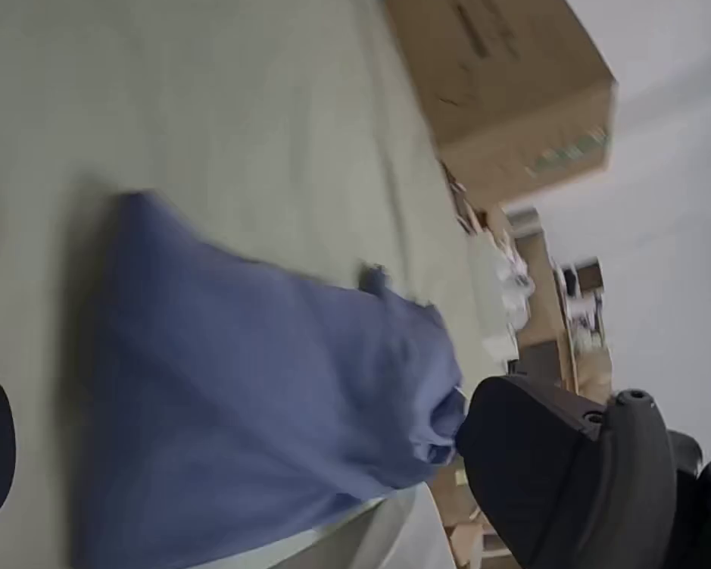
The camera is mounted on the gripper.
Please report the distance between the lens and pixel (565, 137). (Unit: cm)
107.8 cm
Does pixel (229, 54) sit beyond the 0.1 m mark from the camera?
Yes
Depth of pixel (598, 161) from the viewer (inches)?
50.2 in
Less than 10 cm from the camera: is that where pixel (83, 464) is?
No
